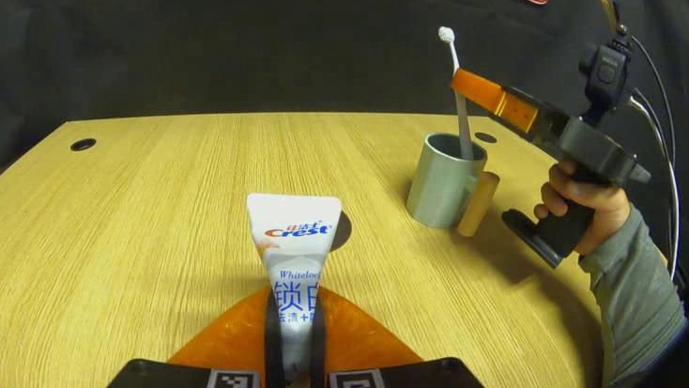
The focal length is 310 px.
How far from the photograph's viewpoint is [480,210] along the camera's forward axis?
0.947ft

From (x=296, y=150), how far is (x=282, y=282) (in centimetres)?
35.1

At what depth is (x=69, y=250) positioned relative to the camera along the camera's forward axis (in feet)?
0.688

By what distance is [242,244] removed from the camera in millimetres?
278

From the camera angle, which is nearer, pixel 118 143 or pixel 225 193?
pixel 225 193

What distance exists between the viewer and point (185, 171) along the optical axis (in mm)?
366

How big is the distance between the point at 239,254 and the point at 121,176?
9.24 inches

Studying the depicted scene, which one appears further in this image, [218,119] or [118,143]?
[218,119]

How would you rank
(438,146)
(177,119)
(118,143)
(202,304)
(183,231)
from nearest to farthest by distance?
(202,304) < (183,231) < (438,146) < (118,143) < (177,119)

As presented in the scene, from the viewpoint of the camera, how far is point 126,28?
0.348m

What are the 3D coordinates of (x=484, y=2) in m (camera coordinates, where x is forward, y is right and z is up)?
(0.487, 0.343, 0.461)

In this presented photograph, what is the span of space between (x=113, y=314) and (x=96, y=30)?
54.4cm

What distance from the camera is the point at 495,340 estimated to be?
0.213 m

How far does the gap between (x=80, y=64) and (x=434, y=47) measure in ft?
2.417

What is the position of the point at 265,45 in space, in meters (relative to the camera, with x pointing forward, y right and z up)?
(0.465, -0.136, 0.303)

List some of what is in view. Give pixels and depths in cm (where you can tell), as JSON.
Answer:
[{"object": "coaster", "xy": [338, 229]}, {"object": "toothbrush", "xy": [465, 130], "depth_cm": 29.0}, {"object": "toothpaste", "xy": [293, 253]}, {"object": "cup", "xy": [443, 178], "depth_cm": 29.7}]

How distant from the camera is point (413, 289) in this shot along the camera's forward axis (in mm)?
260

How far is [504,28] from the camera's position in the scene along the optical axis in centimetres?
53.7
